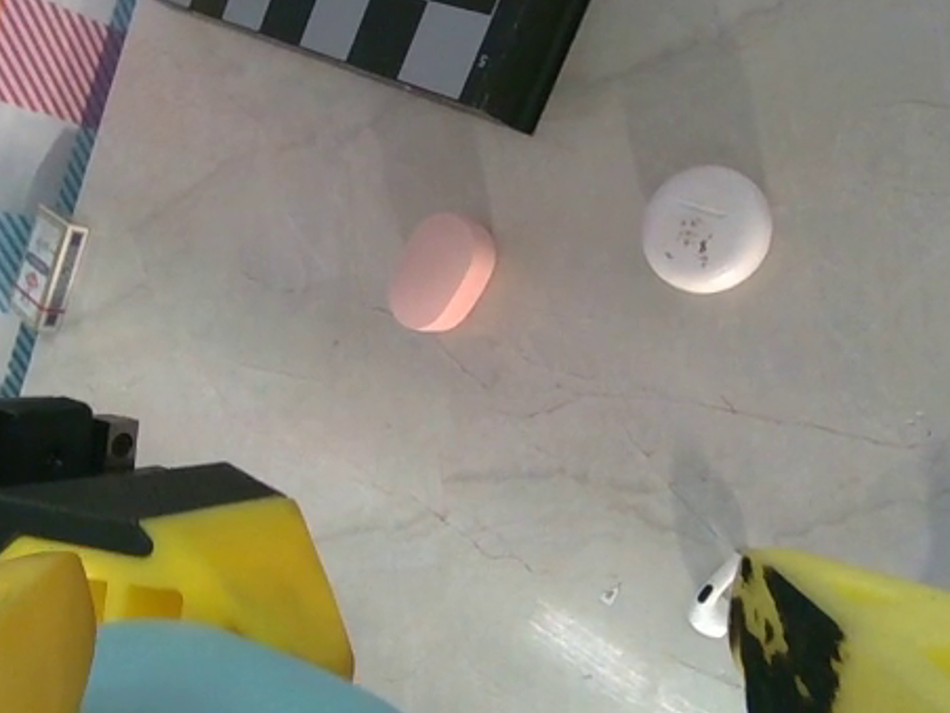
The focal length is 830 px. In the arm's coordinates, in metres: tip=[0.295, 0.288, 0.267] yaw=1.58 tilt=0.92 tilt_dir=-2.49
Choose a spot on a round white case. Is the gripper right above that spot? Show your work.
Round white case: at (705, 228)
Where the gripper would land: (853, 512)
Gap right in the picture ~ -0.034 m
Gap up in the picture ~ 0.104 m
Picture right, in the arm's axes = (cos(yaw), sin(yaw)) = (cos(1.58), sin(1.58)) = (-0.009, 1.000)
Picture up, in the arm's axes = (-sin(yaw), cos(yaw)) = (-1.000, -0.009)
Move = gap right * picture right + gap up * picture up = -0.034 * (-0.009, 1.000) + 0.104 * (-1.000, -0.009) = (-0.104, -0.035) m
Goal = tip + move = (0.295, 0.288) + (-0.104, -0.035) = (0.191, 0.253) m
Distance to move = sqrt((-0.104)**2 + (-0.035)**2) = 0.110 m
Lined up (within 0.02 m)? 0.110 >= 0.02, so no
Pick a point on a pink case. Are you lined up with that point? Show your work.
Pink case: at (442, 272)
Where the gripper would land: (853, 512)
Gap right in the picture ~ -0.157 m
Gap up in the picture ~ 0.107 m
Picture right, in the arm's axes = (cos(yaw), sin(yaw)) = (cos(1.58), sin(1.58)) = (-0.009, 1.000)
Picture up, in the arm's axes = (-sin(yaw), cos(yaw)) = (-1.000, -0.009)
Move = gap right * picture right + gap up * picture up = -0.157 * (-0.009, 1.000) + 0.107 * (-1.000, -0.009) = (-0.106, -0.158) m
Goal = tip + move = (0.295, 0.288) + (-0.106, -0.158) = (0.189, 0.130) m
Distance to move = sqrt((-0.106)**2 + (-0.158)**2) = 0.190 m
Lined up (within 0.02 m)? 0.190 >= 0.02, so no
